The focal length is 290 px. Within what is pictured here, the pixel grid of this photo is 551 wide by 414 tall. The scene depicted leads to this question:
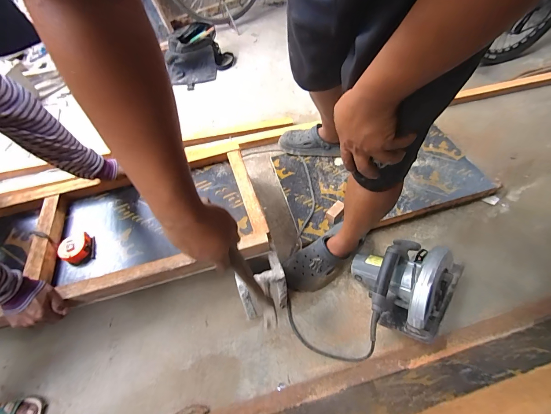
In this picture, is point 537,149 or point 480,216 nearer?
point 480,216

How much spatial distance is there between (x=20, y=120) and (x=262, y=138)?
32.08 inches

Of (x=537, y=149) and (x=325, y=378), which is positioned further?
(x=537, y=149)

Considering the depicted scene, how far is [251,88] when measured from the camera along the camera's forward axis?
1558 mm

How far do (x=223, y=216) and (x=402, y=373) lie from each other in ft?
1.962

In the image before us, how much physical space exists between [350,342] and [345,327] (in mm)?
41

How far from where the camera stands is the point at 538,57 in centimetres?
150.1

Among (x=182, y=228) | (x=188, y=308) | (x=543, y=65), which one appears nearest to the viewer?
(x=182, y=228)

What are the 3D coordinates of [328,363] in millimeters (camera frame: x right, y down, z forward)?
(136, 401, 745)

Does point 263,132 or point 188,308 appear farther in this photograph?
point 263,132

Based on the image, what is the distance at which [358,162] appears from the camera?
19.55 inches

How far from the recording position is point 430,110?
1.471ft

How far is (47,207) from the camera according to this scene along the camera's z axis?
0.833m

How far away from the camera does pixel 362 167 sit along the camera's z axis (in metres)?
0.500

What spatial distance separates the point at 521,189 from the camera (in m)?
1.052

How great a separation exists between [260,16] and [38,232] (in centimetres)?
200.2

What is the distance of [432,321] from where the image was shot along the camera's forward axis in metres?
0.700

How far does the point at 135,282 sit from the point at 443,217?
94.9cm

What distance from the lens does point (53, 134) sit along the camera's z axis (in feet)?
2.292

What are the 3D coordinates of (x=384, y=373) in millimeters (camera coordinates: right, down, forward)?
(261, 398, 696)

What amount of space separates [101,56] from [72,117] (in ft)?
5.420

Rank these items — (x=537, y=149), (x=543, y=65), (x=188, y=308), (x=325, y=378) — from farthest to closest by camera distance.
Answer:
(x=543, y=65) → (x=537, y=149) → (x=188, y=308) → (x=325, y=378)

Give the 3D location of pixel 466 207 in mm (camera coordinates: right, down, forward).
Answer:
(658, 1, 1001)
